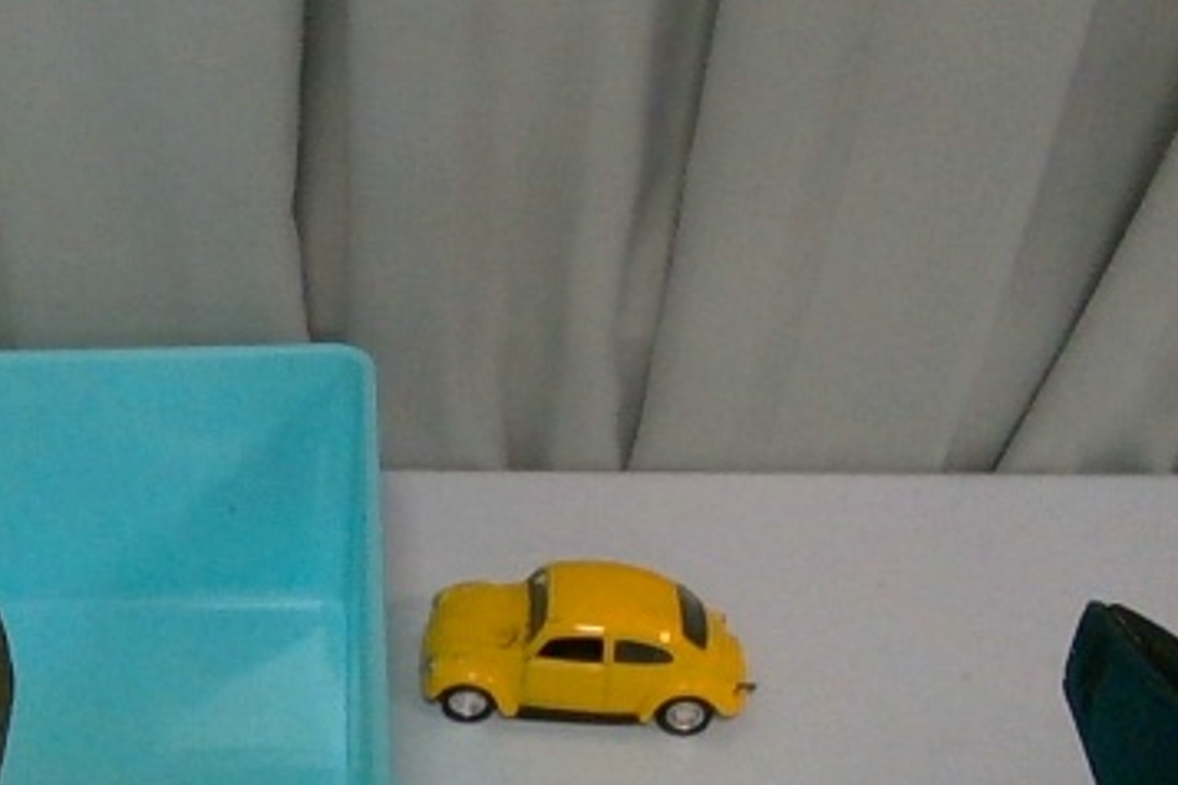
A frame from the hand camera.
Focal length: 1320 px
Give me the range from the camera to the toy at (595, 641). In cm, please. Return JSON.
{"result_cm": 41.1}
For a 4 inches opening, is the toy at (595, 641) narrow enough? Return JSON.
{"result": true}
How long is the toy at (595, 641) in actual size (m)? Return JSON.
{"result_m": 0.103}
